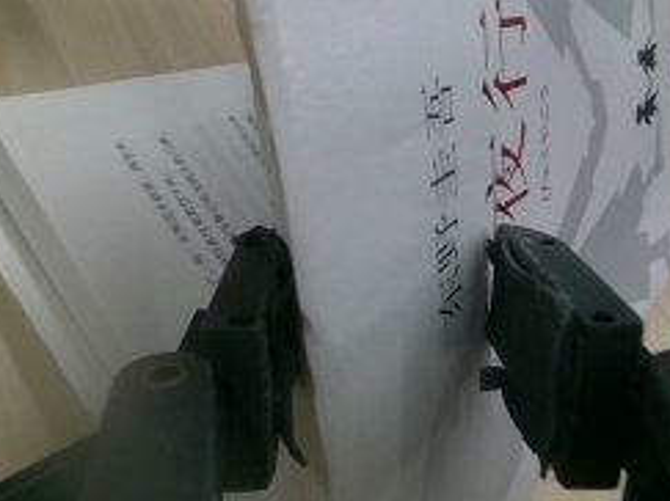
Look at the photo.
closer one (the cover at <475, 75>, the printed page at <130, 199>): The cover.
